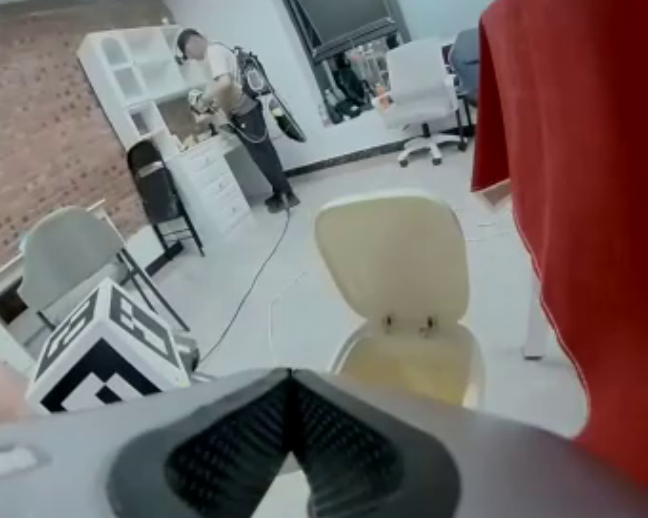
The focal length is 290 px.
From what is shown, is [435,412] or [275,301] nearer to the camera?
[435,412]

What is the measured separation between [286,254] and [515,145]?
1.400m

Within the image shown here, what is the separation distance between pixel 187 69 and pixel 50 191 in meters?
1.658

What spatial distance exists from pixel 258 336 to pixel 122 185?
1.781 metres

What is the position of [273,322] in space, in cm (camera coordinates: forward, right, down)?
(118.6, -20.7, 27.0)

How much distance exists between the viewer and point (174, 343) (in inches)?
6.84

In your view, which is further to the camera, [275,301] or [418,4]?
[418,4]

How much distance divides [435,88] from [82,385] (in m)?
2.387

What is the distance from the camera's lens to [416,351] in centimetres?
43.8

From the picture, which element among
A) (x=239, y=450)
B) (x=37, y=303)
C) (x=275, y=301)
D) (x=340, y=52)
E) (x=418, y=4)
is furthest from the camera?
(x=340, y=52)

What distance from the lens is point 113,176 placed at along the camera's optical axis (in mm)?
1842

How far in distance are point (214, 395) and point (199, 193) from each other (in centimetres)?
204.9

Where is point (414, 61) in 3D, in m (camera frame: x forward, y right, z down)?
(1.866, 0.722, -1.465)

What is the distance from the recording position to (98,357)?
0.361 ft

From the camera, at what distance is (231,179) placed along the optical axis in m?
2.147

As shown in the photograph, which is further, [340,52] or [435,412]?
[340,52]

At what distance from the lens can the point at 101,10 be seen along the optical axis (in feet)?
4.968

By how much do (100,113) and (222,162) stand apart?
3.603 ft

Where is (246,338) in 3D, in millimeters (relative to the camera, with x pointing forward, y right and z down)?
(1161, -316, 335)

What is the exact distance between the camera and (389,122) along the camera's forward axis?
75.92 inches

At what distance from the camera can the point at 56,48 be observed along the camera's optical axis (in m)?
1.280

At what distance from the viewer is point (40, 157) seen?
53.06 inches

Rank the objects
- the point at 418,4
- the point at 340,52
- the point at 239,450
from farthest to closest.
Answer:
the point at 340,52 > the point at 418,4 > the point at 239,450
